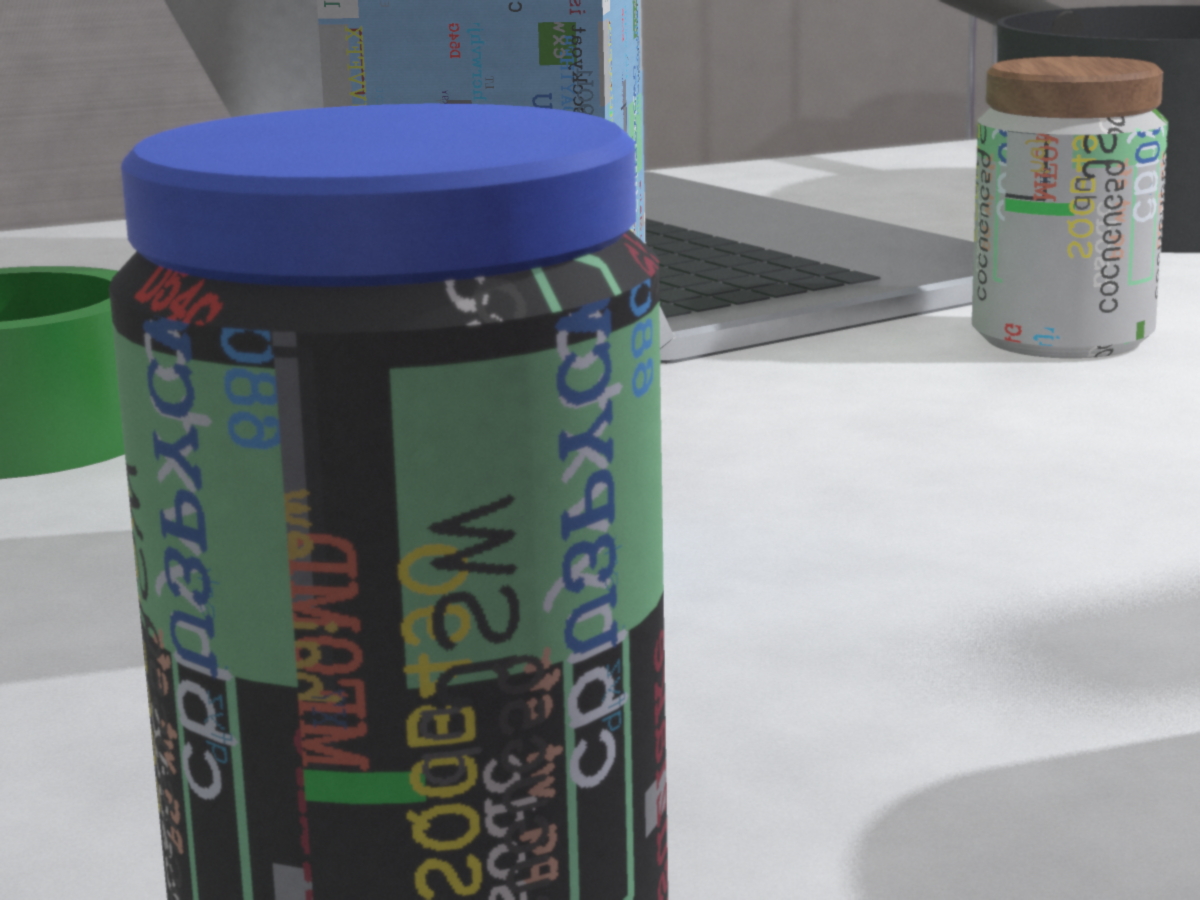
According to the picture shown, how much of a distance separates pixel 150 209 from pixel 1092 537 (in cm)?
35.3

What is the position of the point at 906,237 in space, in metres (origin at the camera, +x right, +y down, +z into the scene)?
(0.136, -0.095, 0.923)

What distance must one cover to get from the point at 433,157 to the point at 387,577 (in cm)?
5.9

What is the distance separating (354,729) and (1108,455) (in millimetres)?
405

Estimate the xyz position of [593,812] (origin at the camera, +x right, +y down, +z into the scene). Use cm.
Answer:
(-0.1, 5.4, 31.1)

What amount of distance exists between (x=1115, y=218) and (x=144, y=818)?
0.449 m

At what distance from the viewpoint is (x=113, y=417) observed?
66.7 centimetres

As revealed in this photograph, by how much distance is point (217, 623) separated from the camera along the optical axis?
0.974 ft

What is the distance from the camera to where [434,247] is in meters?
0.278

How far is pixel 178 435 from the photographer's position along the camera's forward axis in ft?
0.957

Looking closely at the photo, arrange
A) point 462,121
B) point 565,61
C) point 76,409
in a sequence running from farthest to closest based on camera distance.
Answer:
point 76,409, point 565,61, point 462,121

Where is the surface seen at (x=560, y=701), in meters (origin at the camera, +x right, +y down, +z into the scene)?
(-0.006, 0.037, 0.302)

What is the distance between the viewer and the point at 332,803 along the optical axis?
0.298 meters

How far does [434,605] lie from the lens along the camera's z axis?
28.9cm

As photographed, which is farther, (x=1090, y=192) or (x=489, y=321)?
(x=1090, y=192)

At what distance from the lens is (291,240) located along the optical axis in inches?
10.93

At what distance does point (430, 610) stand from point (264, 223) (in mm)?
58

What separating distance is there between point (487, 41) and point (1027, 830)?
0.222 metres

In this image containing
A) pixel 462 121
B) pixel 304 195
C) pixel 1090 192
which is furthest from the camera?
pixel 1090 192

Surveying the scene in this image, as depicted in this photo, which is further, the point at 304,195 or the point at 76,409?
the point at 76,409

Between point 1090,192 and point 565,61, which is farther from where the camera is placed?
point 1090,192

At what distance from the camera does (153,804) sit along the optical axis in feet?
1.419

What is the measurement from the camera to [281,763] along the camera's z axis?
0.298 metres
